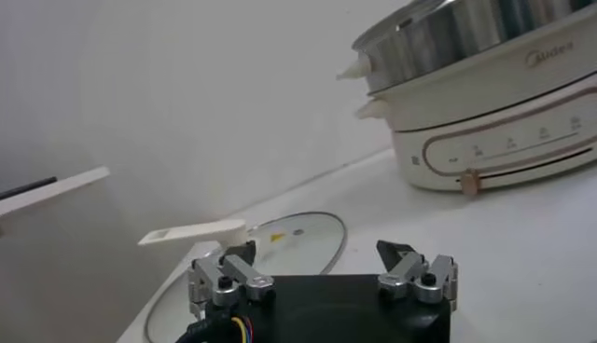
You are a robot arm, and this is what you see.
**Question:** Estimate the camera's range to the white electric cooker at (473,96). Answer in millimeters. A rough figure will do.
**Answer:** 296

